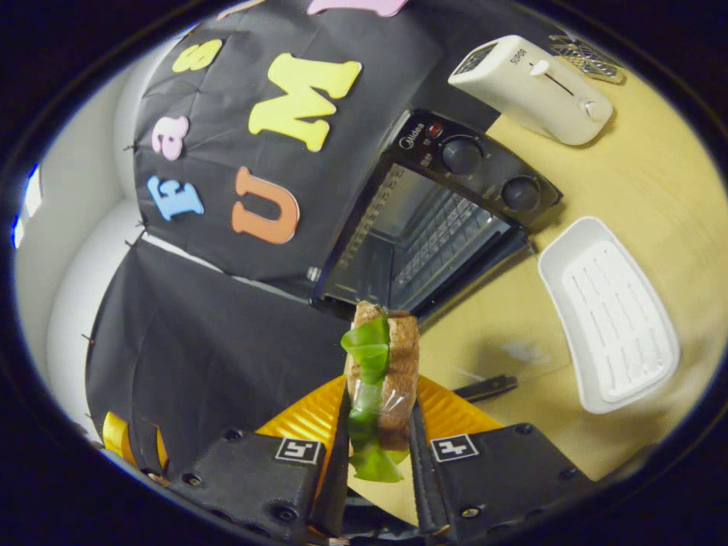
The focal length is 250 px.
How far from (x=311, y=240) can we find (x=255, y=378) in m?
0.794

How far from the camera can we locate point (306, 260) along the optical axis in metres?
1.037

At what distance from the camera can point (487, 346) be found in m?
0.240

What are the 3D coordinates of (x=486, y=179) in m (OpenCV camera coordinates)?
(0.108, -0.095, 0.181)

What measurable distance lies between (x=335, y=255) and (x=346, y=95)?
1.866ft

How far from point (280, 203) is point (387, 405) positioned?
892 mm

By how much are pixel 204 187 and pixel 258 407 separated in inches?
45.14

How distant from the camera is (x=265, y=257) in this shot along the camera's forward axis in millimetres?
1072

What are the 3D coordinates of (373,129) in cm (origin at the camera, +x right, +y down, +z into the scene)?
(2.5, -46.7, 58.1)

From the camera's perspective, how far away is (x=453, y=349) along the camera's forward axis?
29.9 centimetres

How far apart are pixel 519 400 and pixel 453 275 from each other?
191mm

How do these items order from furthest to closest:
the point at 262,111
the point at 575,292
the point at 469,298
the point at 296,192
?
1. the point at 296,192
2. the point at 262,111
3. the point at 469,298
4. the point at 575,292

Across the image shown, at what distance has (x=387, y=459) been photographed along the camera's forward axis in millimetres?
85

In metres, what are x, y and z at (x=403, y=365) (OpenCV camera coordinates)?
(0.017, 0.047, 0.100)

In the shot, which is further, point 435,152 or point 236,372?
point 236,372

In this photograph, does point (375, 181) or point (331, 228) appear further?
point (331, 228)

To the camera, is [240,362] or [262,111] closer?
[262,111]

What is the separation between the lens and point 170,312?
96.2cm

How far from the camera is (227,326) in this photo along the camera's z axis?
997 millimetres

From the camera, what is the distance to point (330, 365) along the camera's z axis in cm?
114.7

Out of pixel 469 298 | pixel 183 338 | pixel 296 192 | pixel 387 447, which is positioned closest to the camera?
pixel 387 447

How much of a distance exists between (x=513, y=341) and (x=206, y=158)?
42.92 inches

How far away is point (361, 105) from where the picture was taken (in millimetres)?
524
